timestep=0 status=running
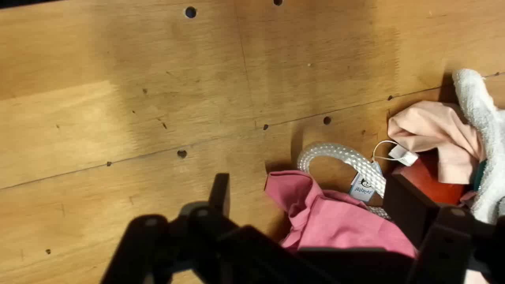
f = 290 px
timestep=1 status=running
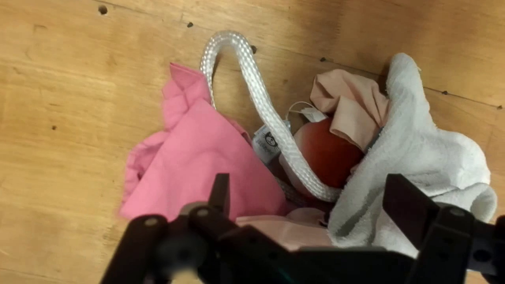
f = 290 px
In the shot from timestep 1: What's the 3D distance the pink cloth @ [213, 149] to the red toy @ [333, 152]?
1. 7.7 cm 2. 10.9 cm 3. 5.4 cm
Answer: 2
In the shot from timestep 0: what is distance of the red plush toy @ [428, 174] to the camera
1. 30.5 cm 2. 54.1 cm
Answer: 1
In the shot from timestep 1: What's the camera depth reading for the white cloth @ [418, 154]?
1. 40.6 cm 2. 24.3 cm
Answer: 2
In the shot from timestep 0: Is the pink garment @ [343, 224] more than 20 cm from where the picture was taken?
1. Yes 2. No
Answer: 1
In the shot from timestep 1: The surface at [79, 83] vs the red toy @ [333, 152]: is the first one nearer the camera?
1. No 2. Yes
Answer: 1
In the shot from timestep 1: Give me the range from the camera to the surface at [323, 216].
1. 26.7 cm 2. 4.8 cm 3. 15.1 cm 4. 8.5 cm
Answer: 1
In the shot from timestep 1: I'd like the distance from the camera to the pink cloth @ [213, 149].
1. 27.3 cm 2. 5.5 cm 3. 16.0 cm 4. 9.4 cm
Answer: 1
